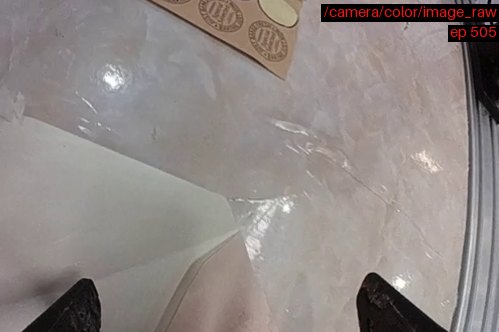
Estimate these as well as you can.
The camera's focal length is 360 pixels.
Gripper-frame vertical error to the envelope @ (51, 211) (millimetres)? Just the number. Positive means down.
-14
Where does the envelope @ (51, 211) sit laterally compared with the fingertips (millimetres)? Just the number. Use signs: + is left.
+57
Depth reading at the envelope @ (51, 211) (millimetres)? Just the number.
105
